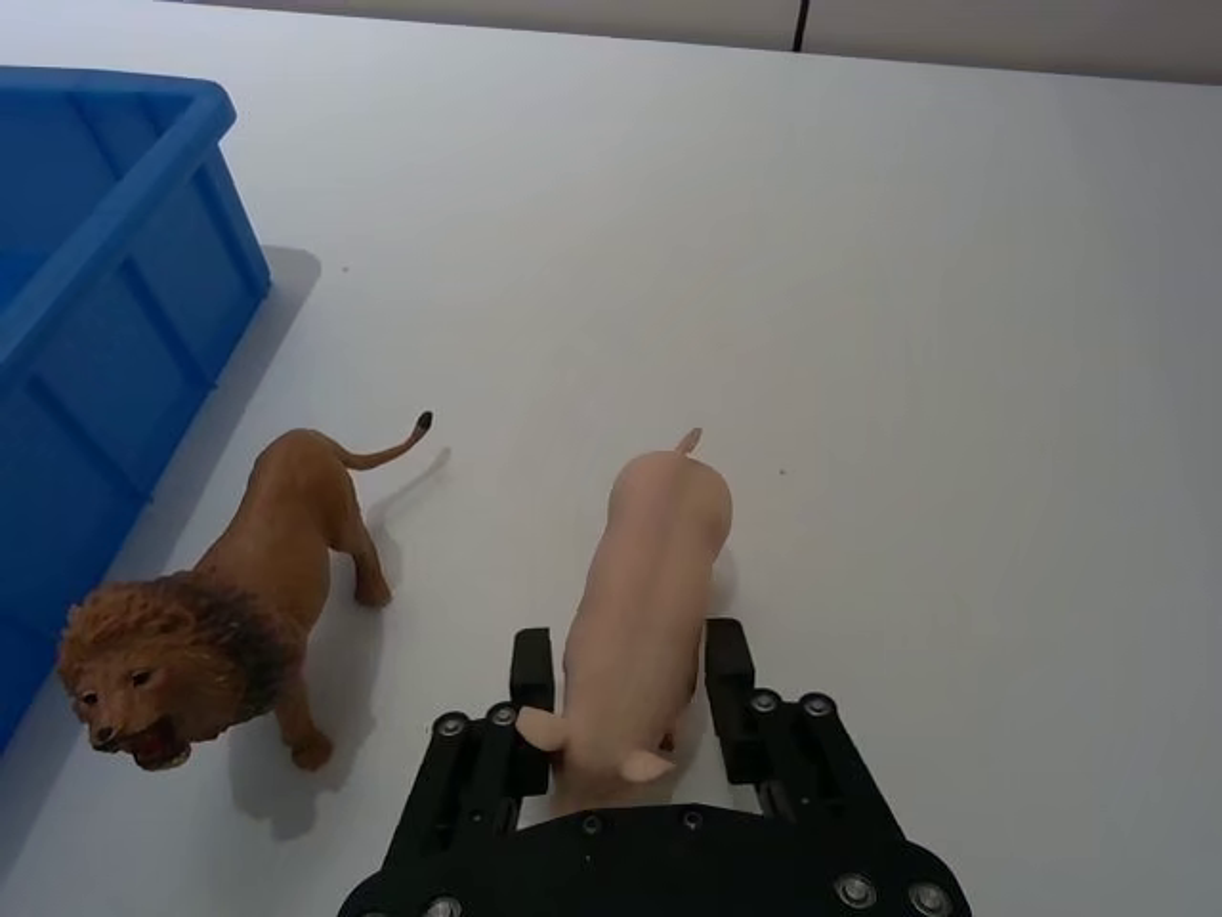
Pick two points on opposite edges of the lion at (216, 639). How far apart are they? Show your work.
True size ≈ 7.9 cm
Edge pixels: (168, 768), (297, 429)
Size in pixels = √((297 - 168)² + (768 - 429)²) = 363 px
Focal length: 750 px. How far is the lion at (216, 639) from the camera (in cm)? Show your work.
Distance from the camera = focal length · true size / size in pixels = 750 · 7.9 / 363 = 16.3 cm
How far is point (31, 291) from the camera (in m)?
0.180
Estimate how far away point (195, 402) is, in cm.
24.9
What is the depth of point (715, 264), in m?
0.298
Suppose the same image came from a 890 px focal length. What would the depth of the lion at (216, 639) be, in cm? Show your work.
Distance from the camera = focal length · true size / size in pixels = 890 · 7.9 / 363 = 19.4 cm
